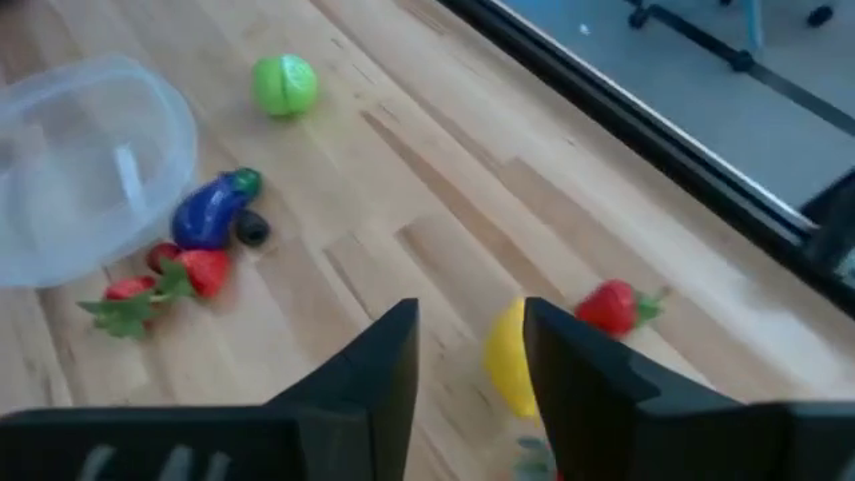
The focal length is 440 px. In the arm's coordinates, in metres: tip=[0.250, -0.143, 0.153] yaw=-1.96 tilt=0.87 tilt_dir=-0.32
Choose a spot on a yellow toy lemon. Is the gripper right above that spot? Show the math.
Yellow toy lemon: at (505, 362)
Where the gripper would land: (473, 413)
Gap right in the image ≈ 0.018 m
Gap up in the image ≈ 0.022 m
Image right, in the arm's axes = (cos(yaw), sin(yaw)) = (cos(-1.96), sin(-1.96)) = (-0.379, -0.925)
Image up, in the arm's axes = (-sin(yaw), cos(yaw)) = (0.925, -0.379)
Move = gap right * image right + gap up * image up = 0.018 * (-0.379, -0.925) + 0.022 * (0.925, -0.379) = (0.014, -0.025) m
New position = tip + move = (0.250, -0.143) + (0.014, -0.025) = (0.264, -0.168) m
Distance to move = sqrt(0.014^2 + (-0.025)^2) = 0.029 m
Lined up (within 0.02 m)? 0.029 >= 0.02, so no
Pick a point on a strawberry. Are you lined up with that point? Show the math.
Strawberry: at (616, 309)
Where the gripper would land: (473, 413)
Gap right in the image ≈ 0.083 m
Gap up in the image ≈ 0.051 m
Image right, in the arm's axes = (cos(yaw), sin(yaw)) = (cos(-1.96), sin(-1.96)) = (-0.379, -0.925)
Image up, in the arm's axes = (-sin(yaw), cos(yaw)) = (0.925, -0.379)
Move = gap right * image right + gap up * image up = 0.083 * (-0.379, -0.925) + 0.051 * (0.925, -0.379) = (0.016, -0.096) m
New position = tip + move = (0.250, -0.143) + (0.016, -0.096) = (0.266, -0.239) m
Distance to move = sqrt(0.016^2 + (-0.096)^2) = 0.097 m
Lined up (within 0.02 m)? 0.097 >= 0.02, so no
